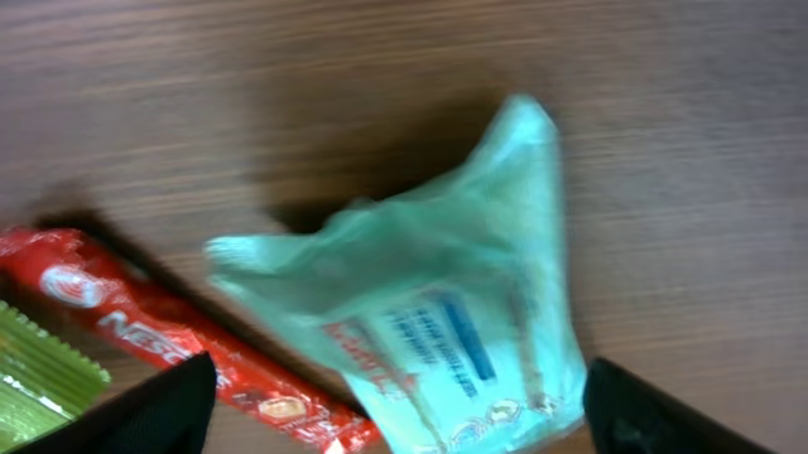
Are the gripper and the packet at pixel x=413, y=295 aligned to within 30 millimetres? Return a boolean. True
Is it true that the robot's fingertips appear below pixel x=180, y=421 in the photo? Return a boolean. False
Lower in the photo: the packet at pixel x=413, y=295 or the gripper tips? The gripper tips
